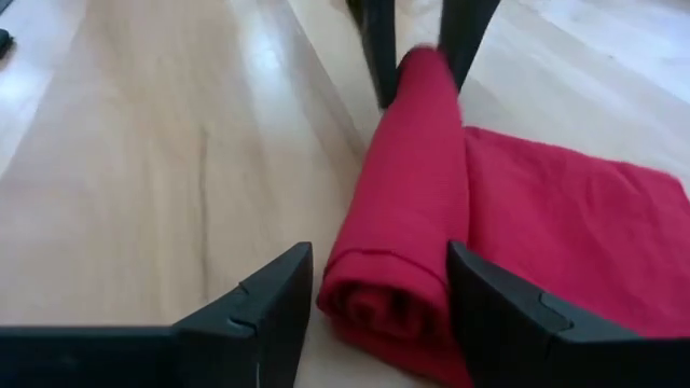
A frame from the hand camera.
Q1. In this image, is the towel at pixel x=404, y=233 less than 7 millimeters from the tips of the fingers?
A1. Nope

